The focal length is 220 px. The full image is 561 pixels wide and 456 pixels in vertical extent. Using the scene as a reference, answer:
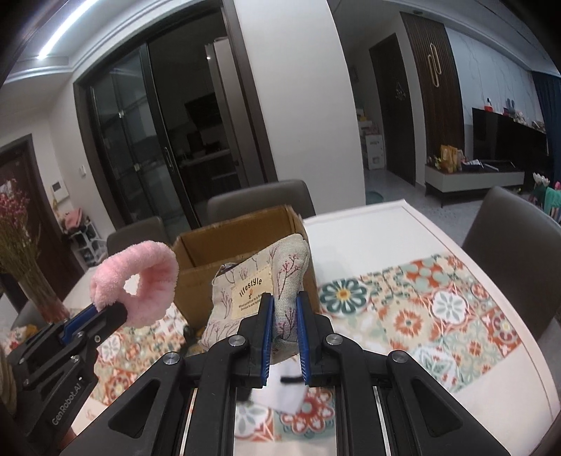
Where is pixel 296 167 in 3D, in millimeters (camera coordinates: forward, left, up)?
(1361, -84, 484)

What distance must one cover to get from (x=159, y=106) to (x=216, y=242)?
4.786ft

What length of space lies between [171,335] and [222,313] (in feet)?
1.042

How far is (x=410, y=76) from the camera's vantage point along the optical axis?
1.606 meters

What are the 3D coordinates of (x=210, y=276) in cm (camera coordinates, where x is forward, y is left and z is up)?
(28.9, 10.4, -4.9)

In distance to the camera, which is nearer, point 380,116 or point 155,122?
point 155,122

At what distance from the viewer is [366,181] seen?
113.14 inches

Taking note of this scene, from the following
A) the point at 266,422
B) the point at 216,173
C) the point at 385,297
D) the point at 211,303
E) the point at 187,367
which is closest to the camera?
the point at 187,367

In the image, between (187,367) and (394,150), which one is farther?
(394,150)

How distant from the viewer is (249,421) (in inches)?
8.55

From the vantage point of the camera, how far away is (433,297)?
317mm

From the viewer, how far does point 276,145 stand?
50.41 inches

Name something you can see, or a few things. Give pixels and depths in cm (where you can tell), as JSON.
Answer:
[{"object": "open cardboard box", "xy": [228, 256]}, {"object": "small cloth pouch", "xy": [261, 277], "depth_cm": 14.2}, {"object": "plush ring", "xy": [140, 281]}, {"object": "patterned tabletop", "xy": [421, 316], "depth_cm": 29.7}]

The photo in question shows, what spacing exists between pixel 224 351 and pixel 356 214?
24.53 inches

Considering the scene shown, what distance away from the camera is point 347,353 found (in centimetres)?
6.8

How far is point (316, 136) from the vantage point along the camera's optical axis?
124.6cm

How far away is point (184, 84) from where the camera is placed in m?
2.543

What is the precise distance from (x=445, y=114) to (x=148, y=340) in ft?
9.806
